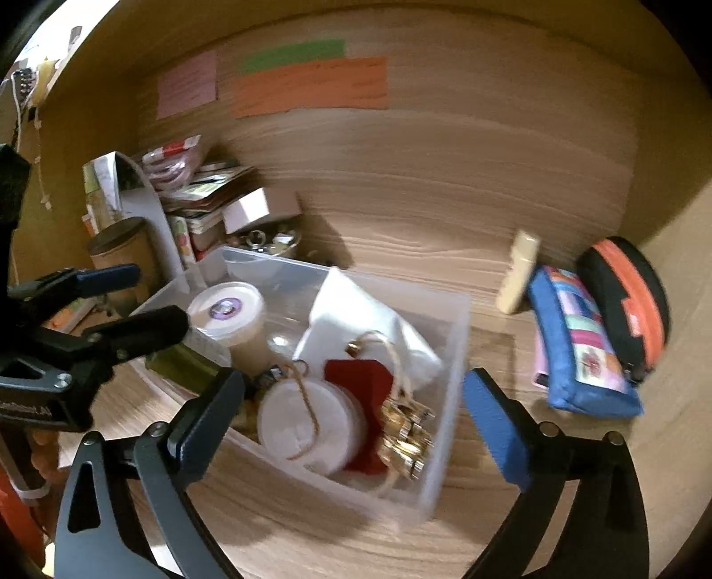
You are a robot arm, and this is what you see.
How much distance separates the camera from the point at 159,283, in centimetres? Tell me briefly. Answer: Estimated at 31.2 cm.
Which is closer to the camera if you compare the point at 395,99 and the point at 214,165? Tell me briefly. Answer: The point at 395,99 is nearer.
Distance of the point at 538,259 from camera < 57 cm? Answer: yes
